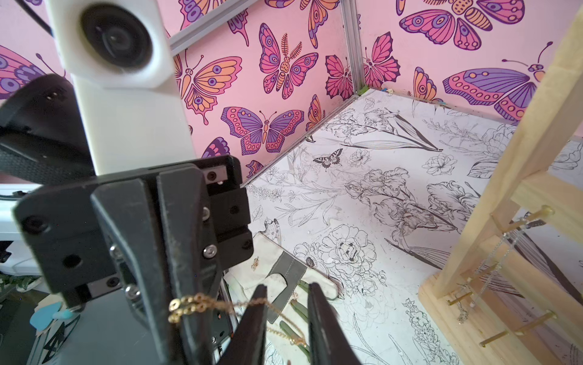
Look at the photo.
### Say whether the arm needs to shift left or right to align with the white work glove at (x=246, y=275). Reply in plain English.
Pretty sure it's left.

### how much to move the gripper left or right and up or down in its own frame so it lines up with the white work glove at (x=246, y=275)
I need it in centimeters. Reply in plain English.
The gripper should go 9.5 cm left and 30.7 cm down.

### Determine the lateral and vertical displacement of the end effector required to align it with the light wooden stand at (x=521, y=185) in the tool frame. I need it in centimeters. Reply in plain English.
It's 15.8 cm right and 2.2 cm up.

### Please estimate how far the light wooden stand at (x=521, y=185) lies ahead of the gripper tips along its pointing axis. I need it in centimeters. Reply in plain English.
6.0 cm.

